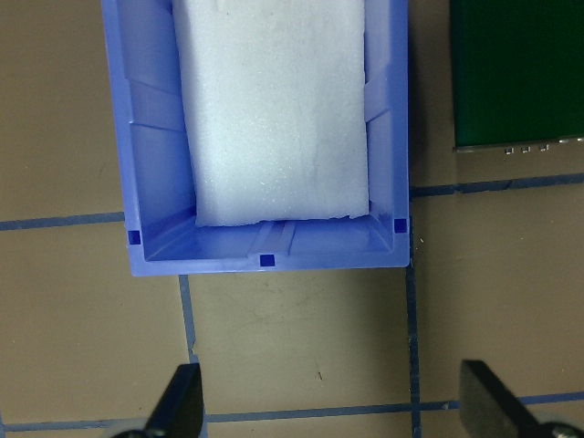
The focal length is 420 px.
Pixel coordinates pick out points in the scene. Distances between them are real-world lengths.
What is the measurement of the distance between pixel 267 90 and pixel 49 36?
22.9cm

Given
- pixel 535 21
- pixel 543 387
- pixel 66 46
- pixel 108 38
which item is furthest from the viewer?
pixel 543 387

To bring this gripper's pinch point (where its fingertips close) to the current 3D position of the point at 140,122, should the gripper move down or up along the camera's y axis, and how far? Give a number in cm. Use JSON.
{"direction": "up", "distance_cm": 12.9}

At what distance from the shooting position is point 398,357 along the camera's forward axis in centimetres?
46.0

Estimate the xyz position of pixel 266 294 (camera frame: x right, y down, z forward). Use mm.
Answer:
(-29, 79, 453)

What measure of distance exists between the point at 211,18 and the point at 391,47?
0.183m

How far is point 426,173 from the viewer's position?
42.6 cm

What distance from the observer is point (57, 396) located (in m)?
0.483

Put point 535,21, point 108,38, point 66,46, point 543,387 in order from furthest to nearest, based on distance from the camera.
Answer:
point 543,387
point 66,46
point 535,21
point 108,38

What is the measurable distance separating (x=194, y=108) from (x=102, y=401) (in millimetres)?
347

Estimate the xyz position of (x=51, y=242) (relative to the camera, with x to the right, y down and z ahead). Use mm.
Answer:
(-260, 23, 452)

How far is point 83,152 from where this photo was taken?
1.426 feet

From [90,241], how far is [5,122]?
0.485 ft

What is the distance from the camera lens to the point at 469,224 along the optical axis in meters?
0.433

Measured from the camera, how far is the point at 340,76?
381mm

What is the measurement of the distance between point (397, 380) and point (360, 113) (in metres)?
0.290

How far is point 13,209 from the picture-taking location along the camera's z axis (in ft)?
1.468

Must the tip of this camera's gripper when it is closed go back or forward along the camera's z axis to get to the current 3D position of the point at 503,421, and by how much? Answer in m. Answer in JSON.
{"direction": "back", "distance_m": 0.047}

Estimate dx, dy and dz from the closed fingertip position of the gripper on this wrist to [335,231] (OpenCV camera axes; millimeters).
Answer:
(24, -48, 212)

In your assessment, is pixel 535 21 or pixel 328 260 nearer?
pixel 328 260

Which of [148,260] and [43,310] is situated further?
[43,310]

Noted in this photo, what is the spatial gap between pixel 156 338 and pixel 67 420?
151 mm

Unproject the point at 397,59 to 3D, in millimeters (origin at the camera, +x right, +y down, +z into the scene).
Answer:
(68, -106, 279)

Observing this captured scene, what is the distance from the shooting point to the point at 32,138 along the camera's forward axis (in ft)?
1.425

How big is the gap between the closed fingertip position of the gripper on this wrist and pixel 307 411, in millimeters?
350

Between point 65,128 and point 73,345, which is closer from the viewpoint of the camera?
point 65,128

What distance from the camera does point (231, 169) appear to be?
398 millimetres
